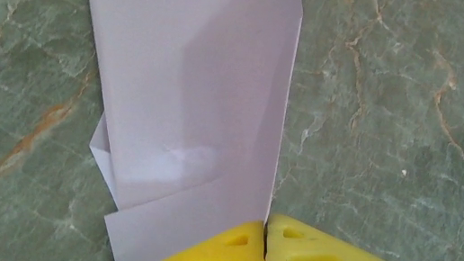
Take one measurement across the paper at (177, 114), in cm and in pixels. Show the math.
Physical size: about 7.1 cm
Opposite edges: (95, 131), (287, 92)
Size in the image = sqrt((287 - 95)^2 + (131 - 92)^2) = 196 px
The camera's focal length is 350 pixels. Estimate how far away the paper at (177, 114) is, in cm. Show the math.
Depth = focal length * physical size / size in the image = 350 * 7.1 / 196 = 12.7 cm
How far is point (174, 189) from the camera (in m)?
0.117
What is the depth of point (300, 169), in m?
0.151
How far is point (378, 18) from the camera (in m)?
0.244
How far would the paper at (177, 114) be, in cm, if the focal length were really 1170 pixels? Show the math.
Depth = focal length * physical size / size in the image = 1170 * 7.1 / 196 = 42.4 cm
